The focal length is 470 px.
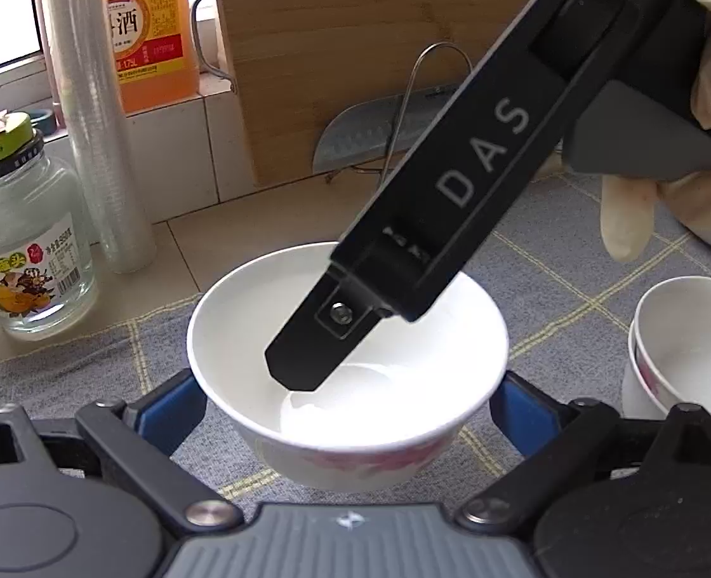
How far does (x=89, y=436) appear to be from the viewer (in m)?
0.082

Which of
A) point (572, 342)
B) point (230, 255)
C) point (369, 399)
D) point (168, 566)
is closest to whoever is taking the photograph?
point (168, 566)

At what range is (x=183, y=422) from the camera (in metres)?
0.127

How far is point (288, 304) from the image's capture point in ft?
0.617

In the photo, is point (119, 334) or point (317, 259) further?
point (119, 334)

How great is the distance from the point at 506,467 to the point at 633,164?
0.175 metres

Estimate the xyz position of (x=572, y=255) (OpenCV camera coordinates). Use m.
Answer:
(0.182, -0.027, 0.366)

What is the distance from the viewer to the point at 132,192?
332 mm

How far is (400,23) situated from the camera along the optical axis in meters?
0.363

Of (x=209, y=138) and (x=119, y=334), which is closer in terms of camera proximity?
(x=119, y=334)

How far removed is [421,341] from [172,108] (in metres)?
0.309

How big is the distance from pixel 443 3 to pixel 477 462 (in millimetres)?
387

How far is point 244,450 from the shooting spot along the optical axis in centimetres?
23.2

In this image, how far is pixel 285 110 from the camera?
336 mm

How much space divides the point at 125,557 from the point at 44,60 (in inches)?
19.78

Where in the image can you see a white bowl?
(348, 368)

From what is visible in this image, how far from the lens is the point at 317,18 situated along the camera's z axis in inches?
12.96

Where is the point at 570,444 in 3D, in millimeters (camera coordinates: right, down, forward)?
(42, 31, 82)
